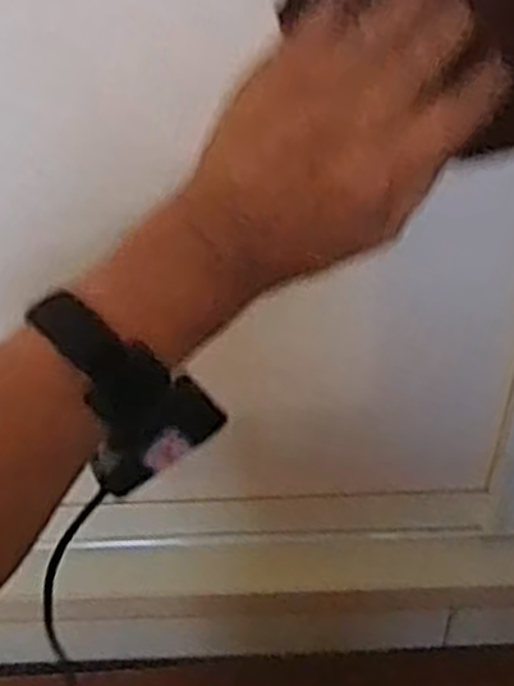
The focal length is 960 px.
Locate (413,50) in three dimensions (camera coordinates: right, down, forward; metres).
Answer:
(0.063, -0.113, 0.398)

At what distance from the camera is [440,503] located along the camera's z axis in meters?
0.770

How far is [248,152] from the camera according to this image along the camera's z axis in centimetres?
43.1

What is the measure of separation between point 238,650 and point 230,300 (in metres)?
0.543

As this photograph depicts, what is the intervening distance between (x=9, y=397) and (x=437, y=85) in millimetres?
216

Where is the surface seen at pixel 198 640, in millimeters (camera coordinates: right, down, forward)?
(-55, 278, 875)

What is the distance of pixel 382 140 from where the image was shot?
0.413m

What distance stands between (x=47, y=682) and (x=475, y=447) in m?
0.457

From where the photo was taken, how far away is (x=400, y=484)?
2.492ft

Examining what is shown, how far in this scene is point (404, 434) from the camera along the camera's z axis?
718 mm

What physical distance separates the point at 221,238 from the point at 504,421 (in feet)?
1.014

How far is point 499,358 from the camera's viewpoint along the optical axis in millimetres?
657

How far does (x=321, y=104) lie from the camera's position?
41.1cm

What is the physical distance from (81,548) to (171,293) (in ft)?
1.280

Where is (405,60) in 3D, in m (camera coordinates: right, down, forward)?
(0.060, -0.110, 0.400)

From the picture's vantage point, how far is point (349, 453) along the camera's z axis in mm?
740

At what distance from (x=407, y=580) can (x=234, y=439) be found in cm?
24.7

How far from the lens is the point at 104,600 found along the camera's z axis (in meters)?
0.811
